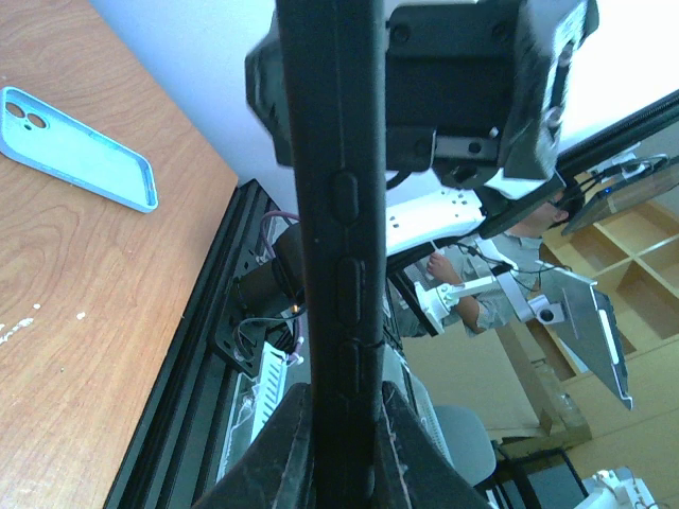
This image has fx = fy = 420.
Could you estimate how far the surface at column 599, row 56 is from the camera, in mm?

659 millimeters.

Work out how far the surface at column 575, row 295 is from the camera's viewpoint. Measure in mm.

694 millimeters.

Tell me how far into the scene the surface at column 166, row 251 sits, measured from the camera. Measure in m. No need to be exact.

0.44 meters.

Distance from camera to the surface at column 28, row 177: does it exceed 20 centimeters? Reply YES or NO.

YES.

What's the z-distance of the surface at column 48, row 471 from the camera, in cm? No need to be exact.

24 centimeters.

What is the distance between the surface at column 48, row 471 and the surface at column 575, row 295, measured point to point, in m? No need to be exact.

0.73 meters.

